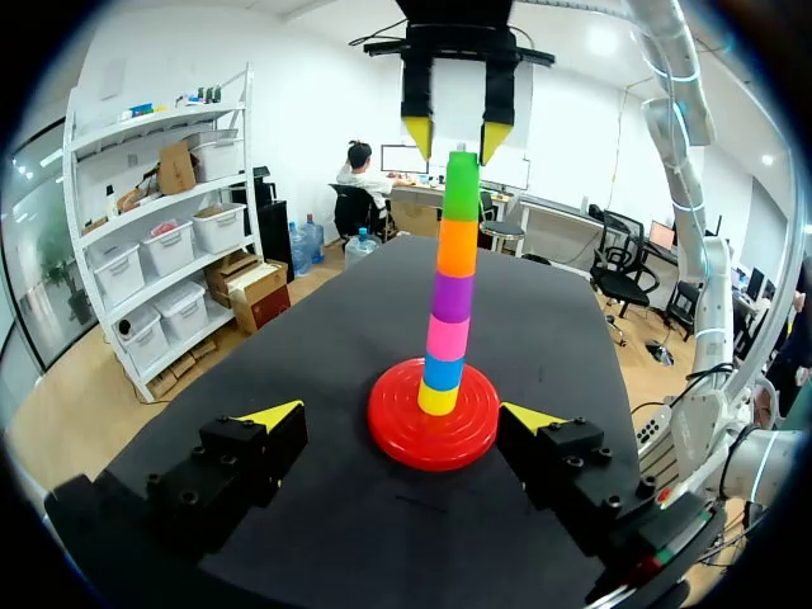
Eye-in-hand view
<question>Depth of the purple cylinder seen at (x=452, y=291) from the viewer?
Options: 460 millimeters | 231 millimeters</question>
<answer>231 millimeters</answer>
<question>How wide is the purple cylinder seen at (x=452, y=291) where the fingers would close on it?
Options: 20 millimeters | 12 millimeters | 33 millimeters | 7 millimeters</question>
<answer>33 millimeters</answer>
